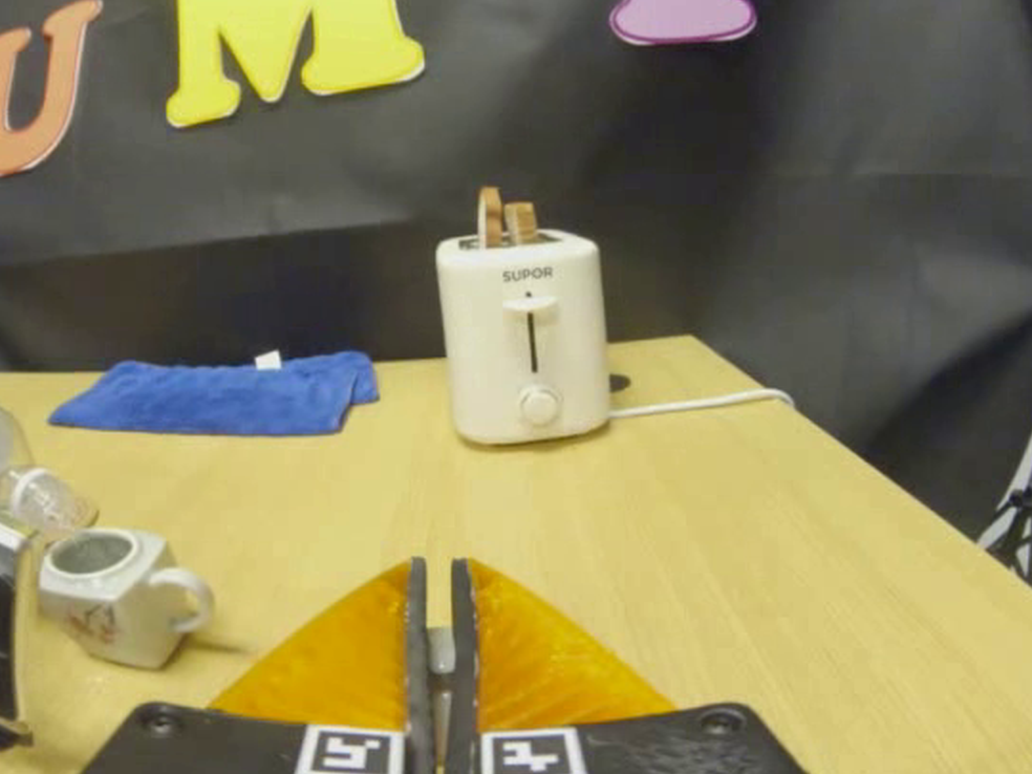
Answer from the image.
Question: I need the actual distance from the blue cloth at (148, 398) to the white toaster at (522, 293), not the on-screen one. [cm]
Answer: 42.8 centimeters.

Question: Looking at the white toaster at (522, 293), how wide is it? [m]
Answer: 0.117 meters.

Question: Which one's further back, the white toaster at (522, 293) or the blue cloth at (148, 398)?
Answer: The blue cloth.

